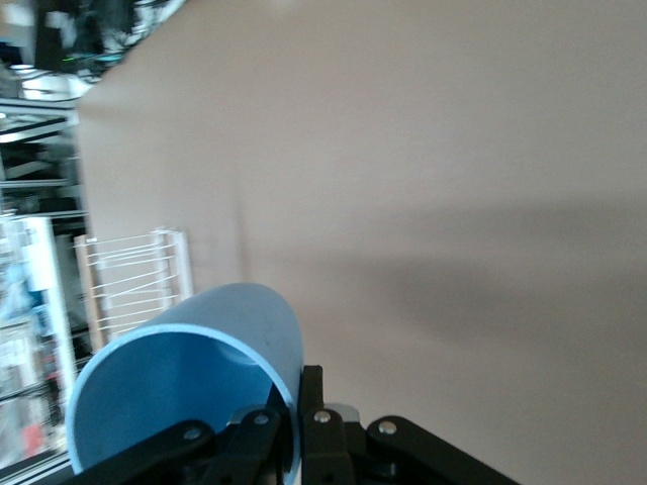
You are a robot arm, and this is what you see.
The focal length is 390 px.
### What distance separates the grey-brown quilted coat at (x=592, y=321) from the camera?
no grey-brown quilted coat in this image

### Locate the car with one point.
not in view

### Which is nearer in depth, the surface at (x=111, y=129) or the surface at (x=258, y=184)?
the surface at (x=258, y=184)

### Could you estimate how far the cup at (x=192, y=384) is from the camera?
201 mm

